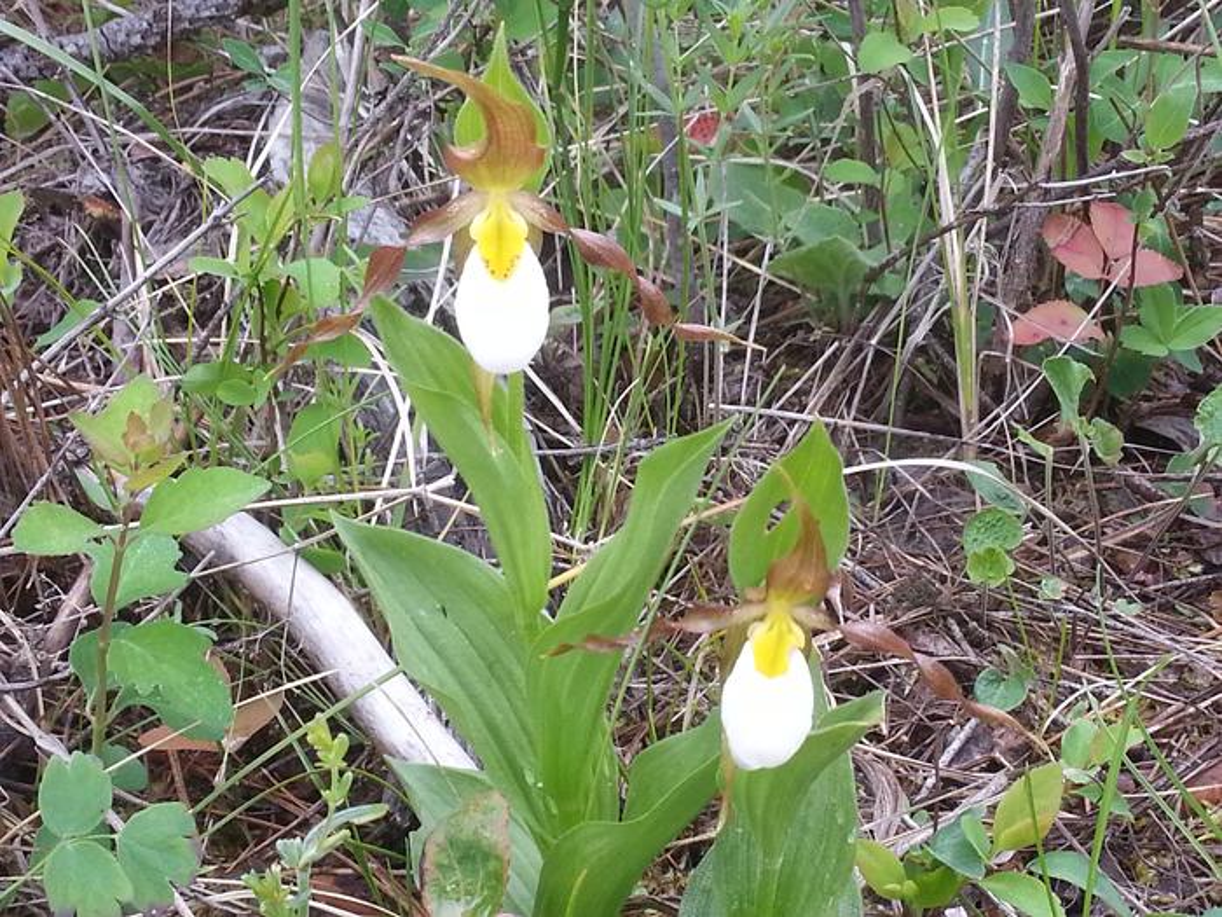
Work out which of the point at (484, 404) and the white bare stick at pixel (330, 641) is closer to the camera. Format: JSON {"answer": "point at (484, 404)"}
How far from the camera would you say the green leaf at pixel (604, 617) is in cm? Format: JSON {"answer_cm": 60.8}
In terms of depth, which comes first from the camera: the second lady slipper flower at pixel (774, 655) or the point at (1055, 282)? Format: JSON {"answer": "second lady slipper flower at pixel (774, 655)"}
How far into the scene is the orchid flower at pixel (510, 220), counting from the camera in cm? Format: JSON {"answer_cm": 62.3}
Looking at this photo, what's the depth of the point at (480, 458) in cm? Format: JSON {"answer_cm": 62.0}
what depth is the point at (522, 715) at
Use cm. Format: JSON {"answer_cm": 66.3}
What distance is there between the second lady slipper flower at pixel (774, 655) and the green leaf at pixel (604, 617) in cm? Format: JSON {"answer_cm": 6.2}
